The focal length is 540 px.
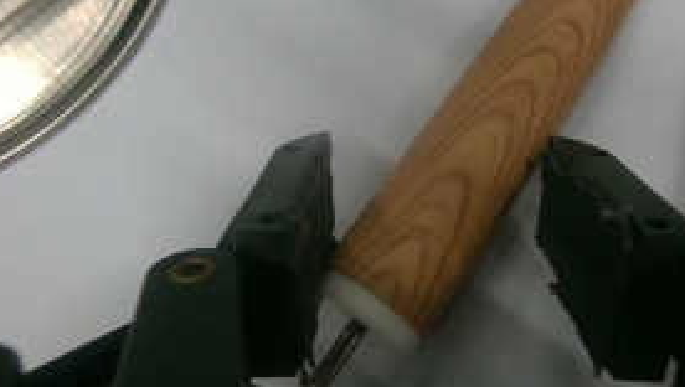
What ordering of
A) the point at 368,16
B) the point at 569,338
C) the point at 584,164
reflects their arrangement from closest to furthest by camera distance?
the point at 584,164 < the point at 569,338 < the point at 368,16

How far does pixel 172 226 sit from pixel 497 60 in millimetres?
78

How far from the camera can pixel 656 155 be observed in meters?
0.115

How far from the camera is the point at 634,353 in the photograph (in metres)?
0.070

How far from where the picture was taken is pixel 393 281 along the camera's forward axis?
0.086 meters

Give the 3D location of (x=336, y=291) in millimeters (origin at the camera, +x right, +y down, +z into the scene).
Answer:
(-1, 15, 83)

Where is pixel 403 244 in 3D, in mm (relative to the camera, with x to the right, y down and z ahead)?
(10, 8, 88)

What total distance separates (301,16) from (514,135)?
66mm

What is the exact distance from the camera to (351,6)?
13.4cm

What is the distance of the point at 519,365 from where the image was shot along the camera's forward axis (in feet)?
0.351

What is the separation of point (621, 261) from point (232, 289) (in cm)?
4.7

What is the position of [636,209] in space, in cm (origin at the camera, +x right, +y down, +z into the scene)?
(3.8, 0.2, 6.8)

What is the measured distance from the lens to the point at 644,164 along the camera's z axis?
0.114 meters

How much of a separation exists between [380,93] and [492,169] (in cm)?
4.2

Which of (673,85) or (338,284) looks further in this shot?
(673,85)

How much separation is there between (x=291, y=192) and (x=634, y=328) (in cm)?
4.9

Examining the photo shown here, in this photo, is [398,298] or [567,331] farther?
[567,331]

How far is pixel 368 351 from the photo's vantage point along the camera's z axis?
11.1 centimetres

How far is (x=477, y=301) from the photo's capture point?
111 millimetres

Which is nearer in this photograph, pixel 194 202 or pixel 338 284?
pixel 338 284

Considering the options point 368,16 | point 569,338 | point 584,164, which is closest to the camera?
point 584,164

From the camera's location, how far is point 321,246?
0.271ft
